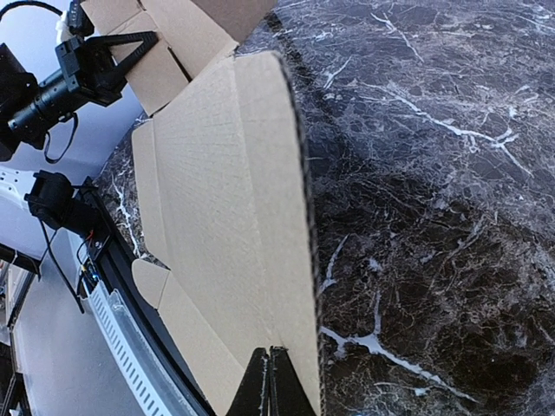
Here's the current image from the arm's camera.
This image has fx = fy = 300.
### the depth at point (x=377, y=377)?
about 197 mm

### Which object lies further away from the lens, point (x=116, y=381) or point (x=466, y=172)?
point (x=116, y=381)

### Tell me the distance from the camera to point (x=173, y=379).
about 283 mm

### For point (x=209, y=392) and point (x=53, y=294), whose distance to the camera is larger?
point (x=53, y=294)

### Camera distance of point (x=438, y=366)?
about 178 mm

### Judging from the image, how far is point (x=209, y=392) from point (x=53, y=294)?
about 500 mm

### Distance between point (x=173, y=379) and point (x=438, y=366) please
about 266 mm

### Say how far point (x=116, y=381) is from point (x=466, y=172).
about 481 mm

